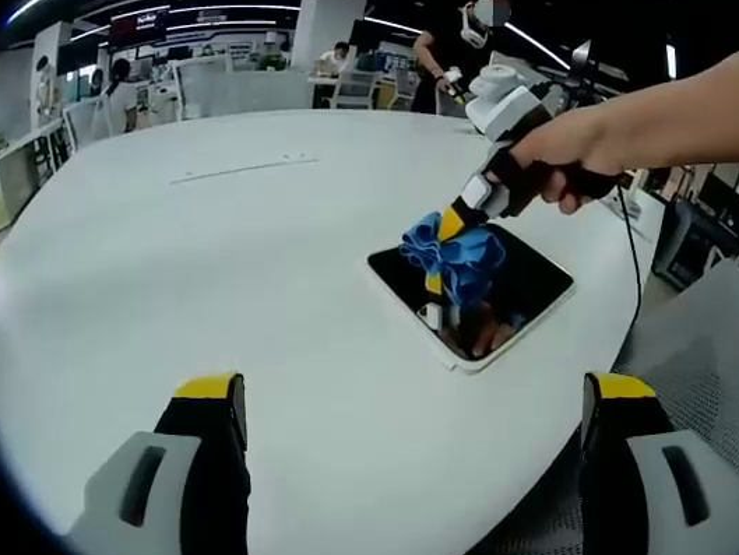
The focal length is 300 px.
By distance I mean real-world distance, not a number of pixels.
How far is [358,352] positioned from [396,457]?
9.2cm

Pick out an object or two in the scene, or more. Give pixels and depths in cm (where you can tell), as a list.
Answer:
- blue cloth [451,256]: 30.7 cm
- white worktop [203,248]: 32.0 cm
- grey mesh chair [706,387]
- mirror [471,292]

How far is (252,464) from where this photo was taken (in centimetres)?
15.6

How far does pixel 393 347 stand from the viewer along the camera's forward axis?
0.808ft

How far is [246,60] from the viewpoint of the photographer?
260.5 centimetres

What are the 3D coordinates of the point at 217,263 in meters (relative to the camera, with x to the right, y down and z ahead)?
(-0.172, -0.013, 0.302)

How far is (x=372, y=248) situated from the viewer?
354mm

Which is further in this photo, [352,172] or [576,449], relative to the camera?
[352,172]

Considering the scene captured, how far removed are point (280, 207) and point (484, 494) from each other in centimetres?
41.2

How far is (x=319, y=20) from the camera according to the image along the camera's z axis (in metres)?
3.780

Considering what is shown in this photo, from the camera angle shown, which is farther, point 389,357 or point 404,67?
point 404,67

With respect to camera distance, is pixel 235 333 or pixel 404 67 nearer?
pixel 235 333

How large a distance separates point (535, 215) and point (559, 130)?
351mm

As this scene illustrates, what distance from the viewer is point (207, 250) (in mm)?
317

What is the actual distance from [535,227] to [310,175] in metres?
0.418

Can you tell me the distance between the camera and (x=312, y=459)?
0.546 feet

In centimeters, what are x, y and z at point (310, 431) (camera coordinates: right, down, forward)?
(-4.3, 10.5, 18.2)

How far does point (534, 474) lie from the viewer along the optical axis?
15.6 cm
